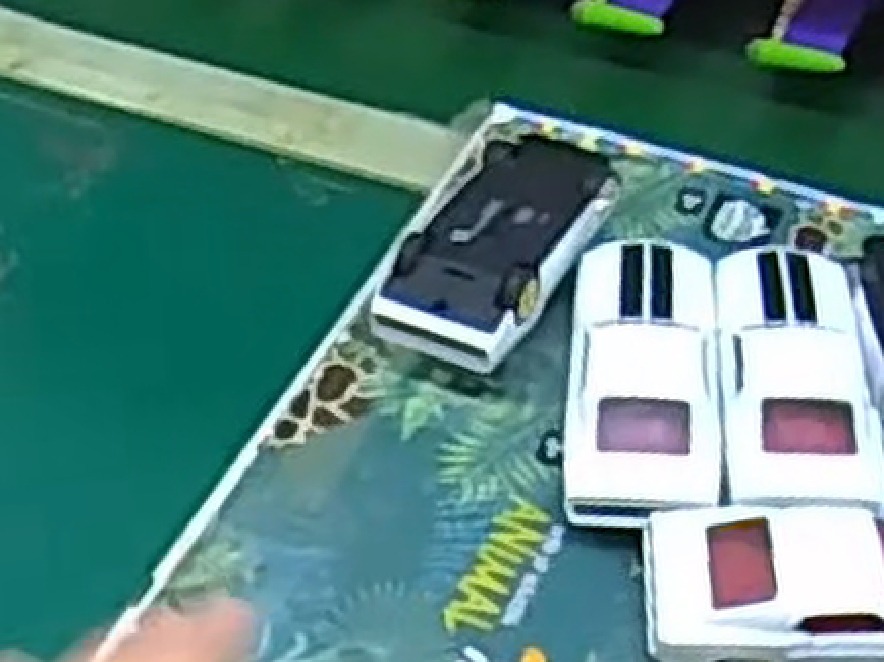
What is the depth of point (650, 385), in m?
0.574
